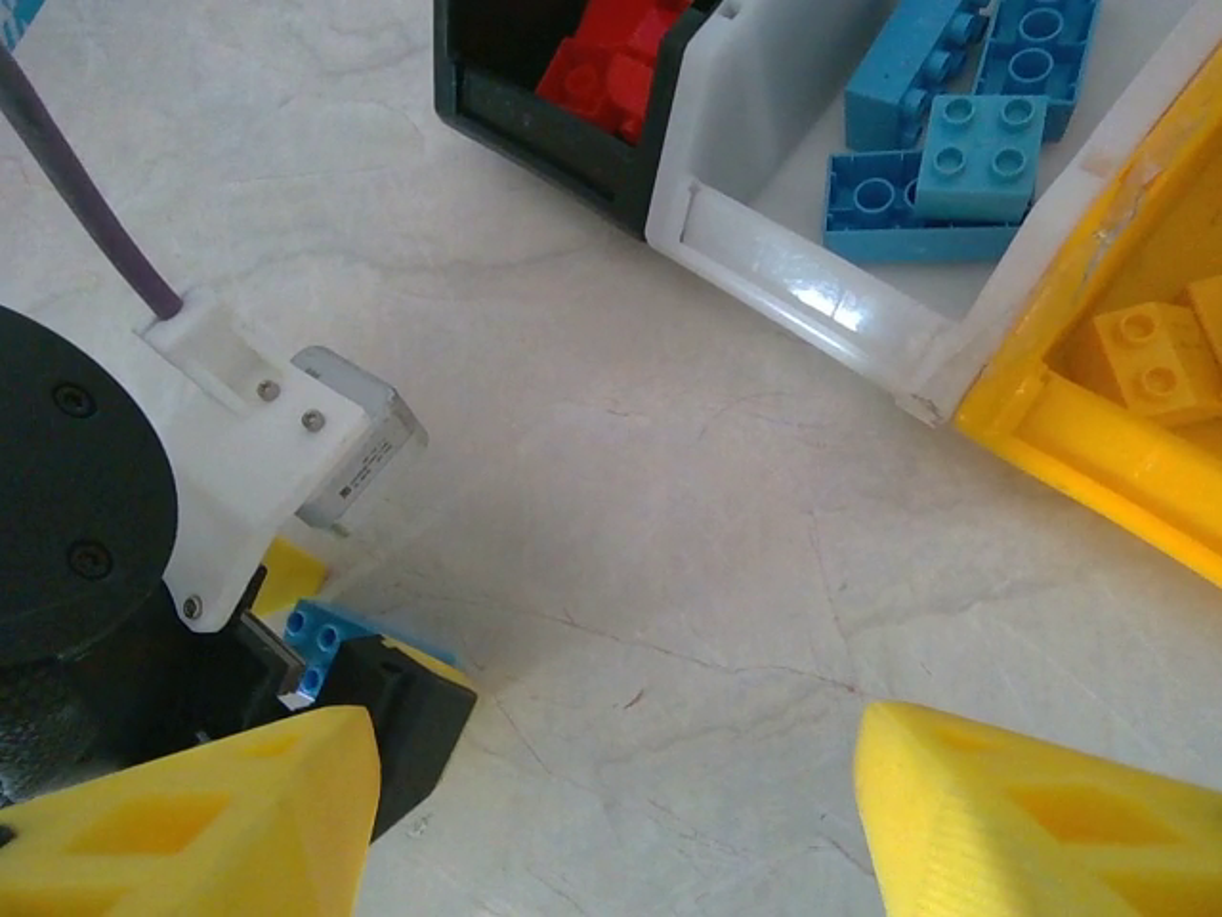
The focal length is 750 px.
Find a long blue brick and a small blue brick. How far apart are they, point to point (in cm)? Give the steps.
Long blue brick: pixel (871, 224), depth ≈ 25.0 cm
Small blue brick: pixel (1037, 48), depth ≈ 24.5 cm
Offset in the image plane ≈ 7.8 cm
Depth offset = 25.0 - 24.5 = 0.5 cm
Total distance = sqrt(offset in the image plane^2 + depth offset^2) = sqrt(7.8^2 + 0.5^2) = 7.8 cm
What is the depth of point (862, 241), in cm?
24.8
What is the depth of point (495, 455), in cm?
29.8
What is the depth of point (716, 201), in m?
0.244
